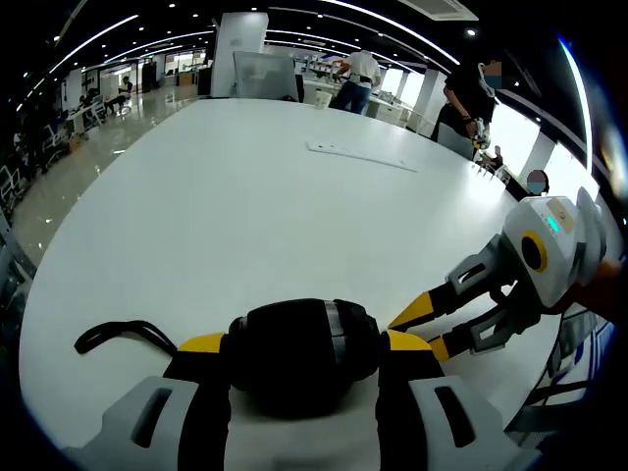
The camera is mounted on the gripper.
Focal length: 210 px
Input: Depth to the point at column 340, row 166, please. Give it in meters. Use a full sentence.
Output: From the lens, the point at column 340, row 166 is about 0.395 meters away.
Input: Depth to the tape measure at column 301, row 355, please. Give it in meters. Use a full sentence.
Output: From the lens, the tape measure at column 301, row 355 is about 0.076 meters away.
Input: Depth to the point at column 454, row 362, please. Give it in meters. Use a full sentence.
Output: From the lens, the point at column 454, row 362 is about 0.156 meters away.
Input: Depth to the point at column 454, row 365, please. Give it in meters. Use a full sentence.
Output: From the lens, the point at column 454, row 365 is about 0.154 meters away.
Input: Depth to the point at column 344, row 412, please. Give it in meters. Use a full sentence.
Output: From the lens, the point at column 344, row 412 is about 0.122 meters away.
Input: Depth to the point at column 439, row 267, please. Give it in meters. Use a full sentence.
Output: From the lens, the point at column 439, row 267 is about 0.253 meters away.
